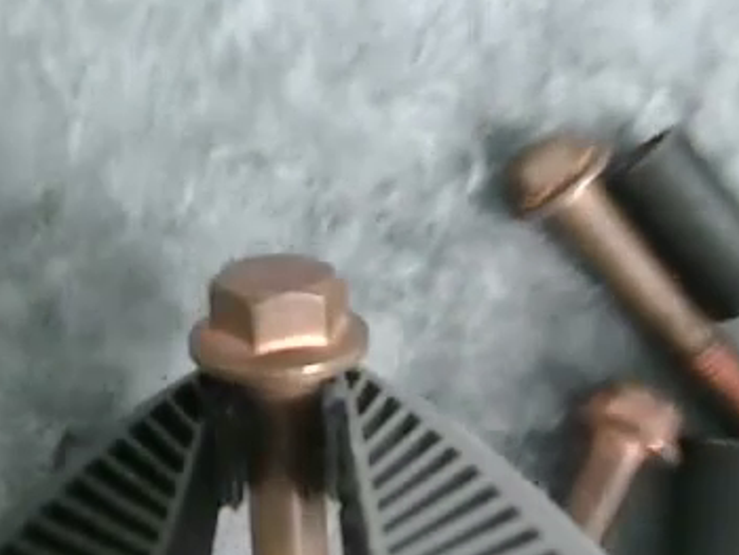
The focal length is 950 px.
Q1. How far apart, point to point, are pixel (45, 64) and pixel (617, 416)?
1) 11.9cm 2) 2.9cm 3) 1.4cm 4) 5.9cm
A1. 1

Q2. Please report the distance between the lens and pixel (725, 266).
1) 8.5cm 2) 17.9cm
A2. 2

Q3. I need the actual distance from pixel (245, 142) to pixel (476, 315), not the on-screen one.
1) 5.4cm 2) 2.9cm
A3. 1

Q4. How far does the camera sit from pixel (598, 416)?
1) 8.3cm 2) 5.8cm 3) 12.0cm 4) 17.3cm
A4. 4

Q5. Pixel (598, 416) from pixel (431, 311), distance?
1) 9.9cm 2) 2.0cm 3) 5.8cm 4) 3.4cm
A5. 4

